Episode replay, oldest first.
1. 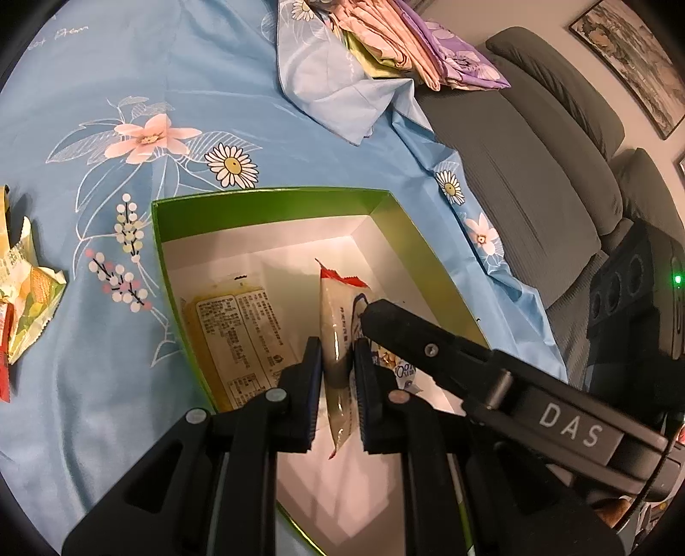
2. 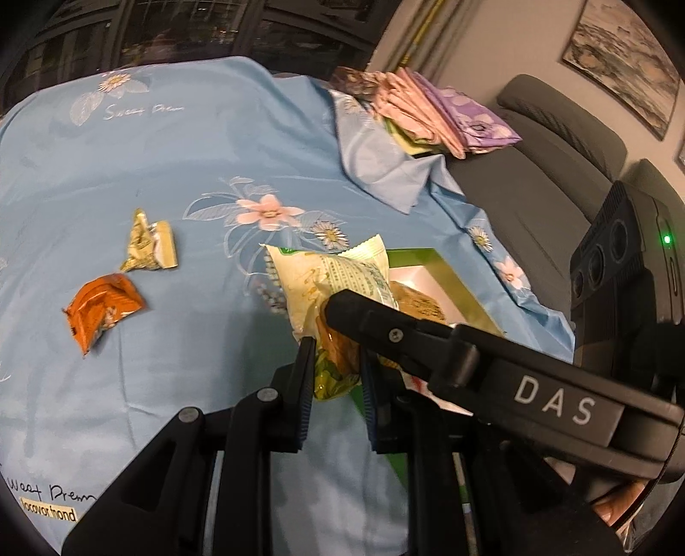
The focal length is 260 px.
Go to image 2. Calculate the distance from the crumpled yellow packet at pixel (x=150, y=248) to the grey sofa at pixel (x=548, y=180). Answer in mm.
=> 951 mm.
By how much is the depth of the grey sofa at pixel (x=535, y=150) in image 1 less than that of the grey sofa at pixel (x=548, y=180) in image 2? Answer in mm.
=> 111 mm.
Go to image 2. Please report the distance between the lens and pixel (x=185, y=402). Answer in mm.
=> 178 mm.
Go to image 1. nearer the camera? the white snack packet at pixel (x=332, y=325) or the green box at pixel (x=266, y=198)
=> The white snack packet.
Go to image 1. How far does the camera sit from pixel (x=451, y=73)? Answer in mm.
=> 403 mm.
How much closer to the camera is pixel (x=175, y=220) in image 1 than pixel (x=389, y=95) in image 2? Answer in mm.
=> 447 mm.
